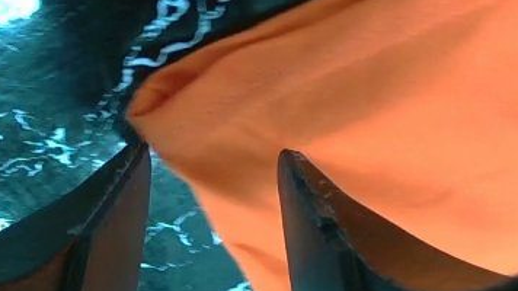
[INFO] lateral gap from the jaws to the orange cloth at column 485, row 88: right: 8 cm
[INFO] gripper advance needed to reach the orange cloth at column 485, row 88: 2 cm
